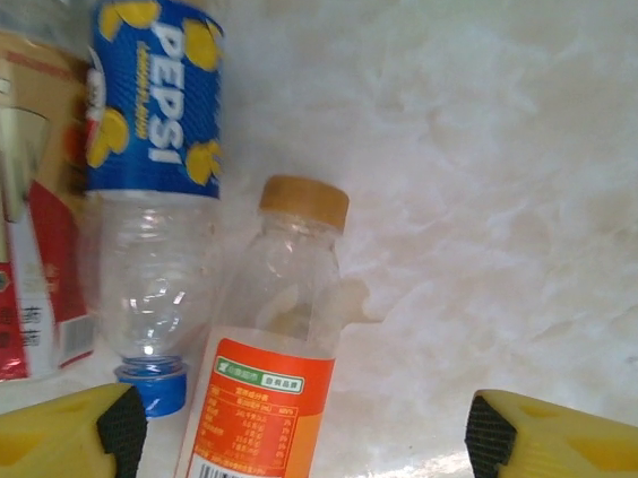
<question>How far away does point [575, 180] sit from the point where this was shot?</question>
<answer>23 centimetres</answer>
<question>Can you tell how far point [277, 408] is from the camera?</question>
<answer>17 centimetres</answer>
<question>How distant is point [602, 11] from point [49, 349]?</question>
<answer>31 centimetres</answer>
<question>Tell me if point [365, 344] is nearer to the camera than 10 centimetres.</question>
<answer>no</answer>
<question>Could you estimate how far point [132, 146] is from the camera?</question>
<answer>17 centimetres</answer>
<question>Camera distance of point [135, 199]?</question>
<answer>17 centimetres</answer>
